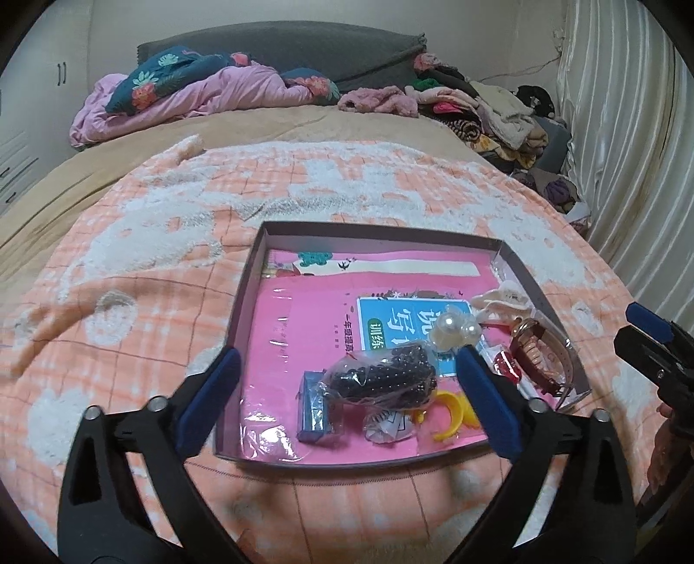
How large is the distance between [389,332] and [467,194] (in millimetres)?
420

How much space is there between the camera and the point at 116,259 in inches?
9.69

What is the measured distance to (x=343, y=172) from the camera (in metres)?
0.487

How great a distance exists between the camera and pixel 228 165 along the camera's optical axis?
1.547 feet

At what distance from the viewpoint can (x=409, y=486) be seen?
0.438 feet

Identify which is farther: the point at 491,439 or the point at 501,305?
the point at 501,305

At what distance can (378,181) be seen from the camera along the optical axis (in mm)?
476

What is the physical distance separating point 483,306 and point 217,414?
0.246 meters

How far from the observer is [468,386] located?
0.094 metres

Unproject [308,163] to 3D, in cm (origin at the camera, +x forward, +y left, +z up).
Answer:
(49.8, 7.5, 22.4)

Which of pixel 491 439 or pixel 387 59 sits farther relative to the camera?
pixel 387 59

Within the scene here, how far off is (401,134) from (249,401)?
3.068 ft

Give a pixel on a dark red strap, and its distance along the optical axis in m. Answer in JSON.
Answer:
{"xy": [545, 362], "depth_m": 0.191}

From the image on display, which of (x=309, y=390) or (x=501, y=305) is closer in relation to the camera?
(x=309, y=390)

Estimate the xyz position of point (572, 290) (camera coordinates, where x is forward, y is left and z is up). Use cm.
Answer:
(30.7, -35.5, -2.3)

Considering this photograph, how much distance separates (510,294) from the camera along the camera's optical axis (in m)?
0.232

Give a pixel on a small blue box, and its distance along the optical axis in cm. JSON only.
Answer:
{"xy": [315, 406], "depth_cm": 14.4}

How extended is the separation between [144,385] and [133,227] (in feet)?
0.852

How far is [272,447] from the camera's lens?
0.146 metres

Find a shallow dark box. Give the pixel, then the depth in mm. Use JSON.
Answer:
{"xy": [247, 300], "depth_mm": 214}
